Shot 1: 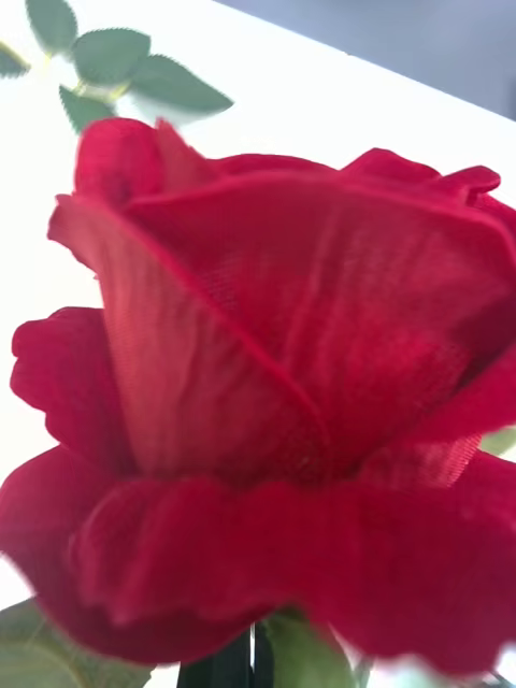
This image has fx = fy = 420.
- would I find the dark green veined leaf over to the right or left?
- left
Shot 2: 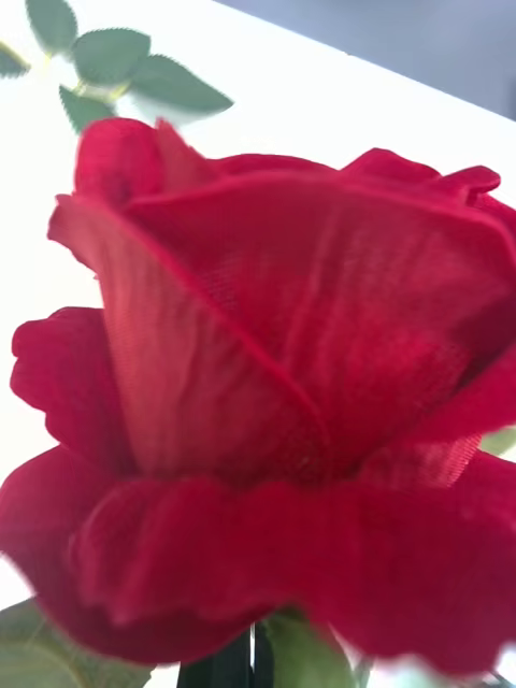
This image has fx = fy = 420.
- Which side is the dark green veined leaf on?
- left
